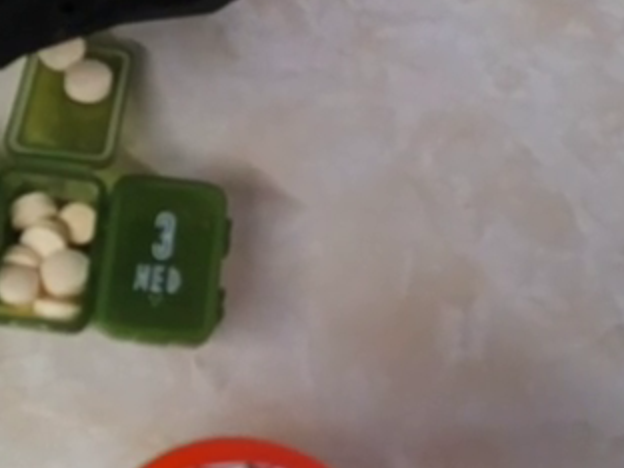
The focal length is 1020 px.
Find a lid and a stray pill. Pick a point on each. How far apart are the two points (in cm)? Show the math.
Lid: at (161, 295), depth ~ 23.7 cm
Stray pill: at (91, 81), depth ~ 26.5 cm
Offset in the image plane ~ 5.7 cm
Depth offset = 26.5 - 23.7 = 2.8 cm
Total distance = sqrt(offset in the image plane**2 + depth offset**2) = sqrt(5.7**2 + 2.8**2) = 6.4 cm
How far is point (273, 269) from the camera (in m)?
0.268
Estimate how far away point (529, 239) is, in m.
0.279
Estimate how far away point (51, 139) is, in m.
0.258
